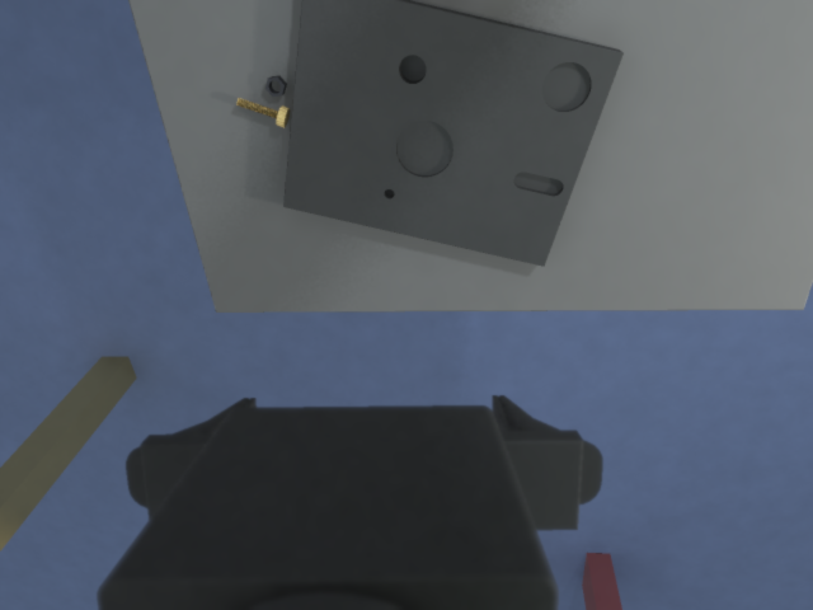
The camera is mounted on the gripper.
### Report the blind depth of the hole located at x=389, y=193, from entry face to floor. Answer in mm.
7

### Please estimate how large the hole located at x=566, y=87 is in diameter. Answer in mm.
32

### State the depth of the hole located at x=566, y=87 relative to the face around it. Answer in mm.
4

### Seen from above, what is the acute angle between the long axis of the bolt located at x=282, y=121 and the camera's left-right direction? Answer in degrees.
17

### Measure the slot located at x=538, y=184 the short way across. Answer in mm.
13

